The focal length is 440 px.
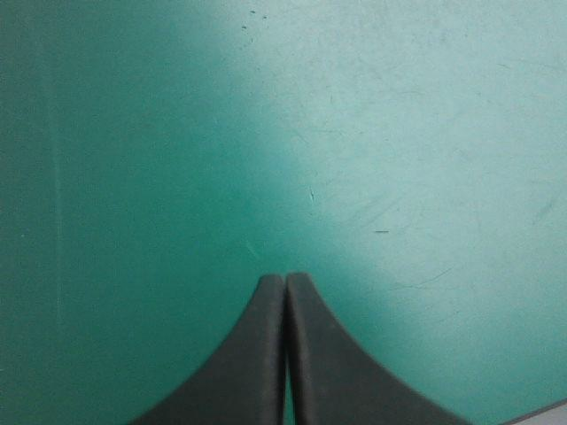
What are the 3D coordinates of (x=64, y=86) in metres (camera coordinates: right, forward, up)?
(-0.167, 0.343, 0.081)

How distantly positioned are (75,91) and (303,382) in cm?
33.2

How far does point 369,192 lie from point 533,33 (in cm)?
14.9

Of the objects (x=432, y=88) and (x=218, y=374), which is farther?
(x=432, y=88)

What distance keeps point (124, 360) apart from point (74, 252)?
85mm

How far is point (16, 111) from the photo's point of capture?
0.346 metres

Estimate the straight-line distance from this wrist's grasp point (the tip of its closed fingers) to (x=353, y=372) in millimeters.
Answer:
50

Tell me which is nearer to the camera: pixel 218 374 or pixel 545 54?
pixel 218 374

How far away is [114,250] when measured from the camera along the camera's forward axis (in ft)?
1.028

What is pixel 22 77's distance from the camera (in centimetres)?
35.1

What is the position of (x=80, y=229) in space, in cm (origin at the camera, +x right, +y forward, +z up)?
(-14.5, 32.0, -2.8)

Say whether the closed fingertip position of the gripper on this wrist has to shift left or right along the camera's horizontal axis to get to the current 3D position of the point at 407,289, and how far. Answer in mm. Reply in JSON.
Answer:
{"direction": "right", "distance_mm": 79}

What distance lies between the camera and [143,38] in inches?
13.33

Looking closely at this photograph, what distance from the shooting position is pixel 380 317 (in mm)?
276

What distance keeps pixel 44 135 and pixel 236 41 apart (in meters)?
0.164

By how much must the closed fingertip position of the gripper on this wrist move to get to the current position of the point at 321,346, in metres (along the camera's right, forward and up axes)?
(0.006, -0.040, 0.003)

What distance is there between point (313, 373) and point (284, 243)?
0.727ft

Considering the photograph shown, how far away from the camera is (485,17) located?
295 mm

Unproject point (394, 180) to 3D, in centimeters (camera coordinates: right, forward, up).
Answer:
(7.5, 28.8, 0.7)

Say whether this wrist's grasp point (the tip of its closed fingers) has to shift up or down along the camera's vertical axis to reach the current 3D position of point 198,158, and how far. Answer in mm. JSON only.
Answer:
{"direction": "up", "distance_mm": 54}

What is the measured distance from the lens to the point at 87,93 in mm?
338

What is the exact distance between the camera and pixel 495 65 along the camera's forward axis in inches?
11.40

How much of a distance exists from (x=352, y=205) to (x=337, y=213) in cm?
1.1

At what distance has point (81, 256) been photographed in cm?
31.7

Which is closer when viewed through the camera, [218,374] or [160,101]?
[218,374]
